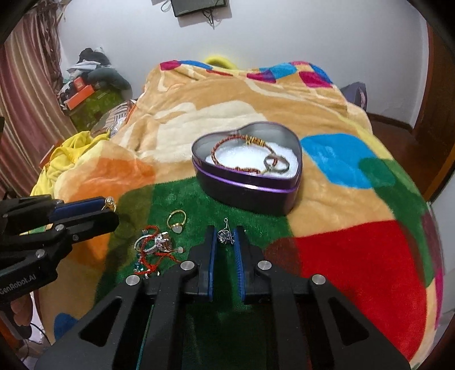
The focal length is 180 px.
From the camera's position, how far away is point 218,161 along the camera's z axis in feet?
0.505

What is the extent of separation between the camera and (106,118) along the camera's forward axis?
961mm

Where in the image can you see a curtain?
[25,99]

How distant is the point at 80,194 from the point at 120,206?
56mm

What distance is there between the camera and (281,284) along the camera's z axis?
0.065m

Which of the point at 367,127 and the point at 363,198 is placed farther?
the point at 367,127

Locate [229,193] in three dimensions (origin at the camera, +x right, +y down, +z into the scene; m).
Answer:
(0.005, 0.004, 0.134)

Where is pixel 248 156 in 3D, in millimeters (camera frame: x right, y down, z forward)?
(24, -29, 156)

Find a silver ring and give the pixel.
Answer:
[276,164]

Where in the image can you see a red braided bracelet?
[236, 154]

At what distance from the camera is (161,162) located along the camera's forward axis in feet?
0.667

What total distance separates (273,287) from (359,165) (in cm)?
17.1

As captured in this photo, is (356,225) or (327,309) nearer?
(327,309)

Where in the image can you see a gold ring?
(176, 221)

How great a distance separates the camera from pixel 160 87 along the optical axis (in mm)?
536

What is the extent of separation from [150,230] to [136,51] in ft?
5.679

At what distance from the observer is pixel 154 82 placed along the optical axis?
0.567m

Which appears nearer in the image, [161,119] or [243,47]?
[161,119]

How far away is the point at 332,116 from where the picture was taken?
0.226 metres

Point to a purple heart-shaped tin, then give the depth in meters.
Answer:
(242, 190), 0.125 meters

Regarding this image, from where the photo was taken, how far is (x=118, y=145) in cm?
21.1

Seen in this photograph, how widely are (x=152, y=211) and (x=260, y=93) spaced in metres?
0.271

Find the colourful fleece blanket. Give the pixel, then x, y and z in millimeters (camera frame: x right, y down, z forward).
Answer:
[355,256], at (93, 47, 88)
